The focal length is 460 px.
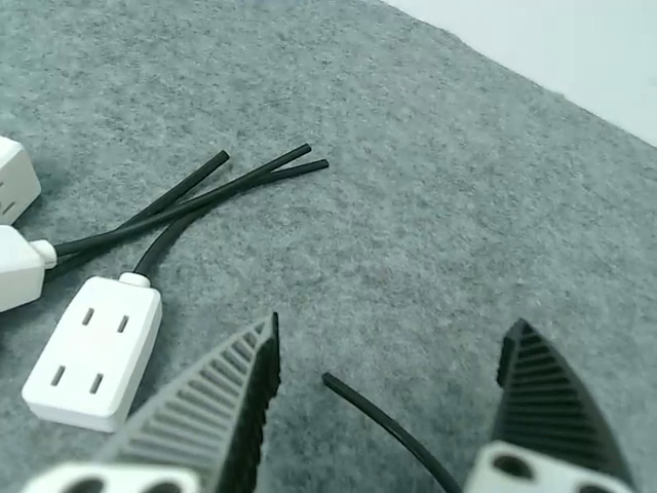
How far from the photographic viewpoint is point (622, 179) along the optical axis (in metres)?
0.322

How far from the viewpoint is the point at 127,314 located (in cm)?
16.0

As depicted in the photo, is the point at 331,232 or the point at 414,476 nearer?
the point at 414,476

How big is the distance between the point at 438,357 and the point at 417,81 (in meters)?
0.199

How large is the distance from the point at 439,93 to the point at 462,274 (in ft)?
0.475

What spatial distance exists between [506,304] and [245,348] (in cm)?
16.4

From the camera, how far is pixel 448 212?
255 mm

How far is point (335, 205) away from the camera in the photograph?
0.774 ft

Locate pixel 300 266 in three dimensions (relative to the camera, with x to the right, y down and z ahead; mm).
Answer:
(-12, 8, 211)

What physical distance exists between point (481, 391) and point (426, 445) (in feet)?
0.121

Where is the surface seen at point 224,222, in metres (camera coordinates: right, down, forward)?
(-0.047, -0.012, 0.213)

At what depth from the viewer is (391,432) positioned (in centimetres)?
17.9

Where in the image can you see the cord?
(380, 421)

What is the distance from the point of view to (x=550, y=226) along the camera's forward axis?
27.1 cm

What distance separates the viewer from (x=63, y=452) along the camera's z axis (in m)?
0.148

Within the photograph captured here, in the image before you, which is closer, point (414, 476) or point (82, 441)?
point (82, 441)

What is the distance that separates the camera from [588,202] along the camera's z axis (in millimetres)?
293

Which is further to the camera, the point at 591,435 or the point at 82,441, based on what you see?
the point at 82,441
